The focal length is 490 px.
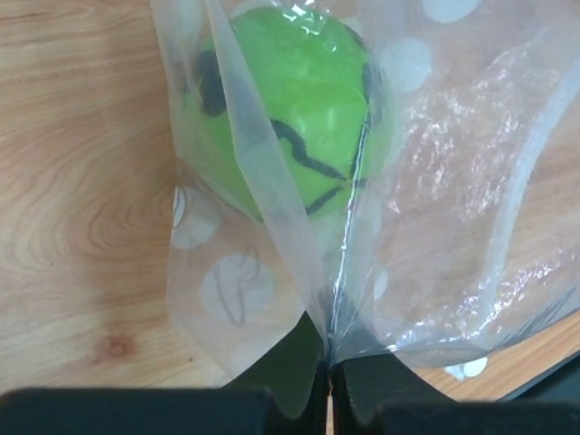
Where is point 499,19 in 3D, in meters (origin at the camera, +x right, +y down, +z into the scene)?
(0.124, -0.118, 0.281)

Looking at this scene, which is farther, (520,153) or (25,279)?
(520,153)

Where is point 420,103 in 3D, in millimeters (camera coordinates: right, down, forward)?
(72, -63, 264)

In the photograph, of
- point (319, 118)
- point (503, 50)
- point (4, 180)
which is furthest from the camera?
point (503, 50)

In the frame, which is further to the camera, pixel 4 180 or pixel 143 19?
pixel 143 19

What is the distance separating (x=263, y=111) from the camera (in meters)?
0.167

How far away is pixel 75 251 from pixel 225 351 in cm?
7.7

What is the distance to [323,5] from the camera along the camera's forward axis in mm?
244

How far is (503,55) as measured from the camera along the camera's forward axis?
28.3 centimetres

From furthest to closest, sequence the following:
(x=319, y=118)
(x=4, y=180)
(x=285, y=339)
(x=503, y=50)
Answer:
(x=503, y=50) > (x=4, y=180) > (x=319, y=118) > (x=285, y=339)

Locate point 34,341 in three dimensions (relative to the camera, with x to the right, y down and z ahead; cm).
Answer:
(-10.1, 5.0, 20.1)

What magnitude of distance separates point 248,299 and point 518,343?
0.178m

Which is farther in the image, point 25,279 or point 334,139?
point 25,279

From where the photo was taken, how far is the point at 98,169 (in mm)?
211

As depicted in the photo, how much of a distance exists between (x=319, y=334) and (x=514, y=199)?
227mm

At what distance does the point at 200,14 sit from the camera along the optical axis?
0.717ft

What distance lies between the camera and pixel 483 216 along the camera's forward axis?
0.280 metres

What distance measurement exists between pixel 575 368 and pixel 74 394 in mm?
358

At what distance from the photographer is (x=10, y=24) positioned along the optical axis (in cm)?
20.2

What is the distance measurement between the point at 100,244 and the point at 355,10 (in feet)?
0.548

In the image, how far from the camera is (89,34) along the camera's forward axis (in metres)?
0.211

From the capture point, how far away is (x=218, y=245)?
0.740 ft

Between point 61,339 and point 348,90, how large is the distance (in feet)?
0.494
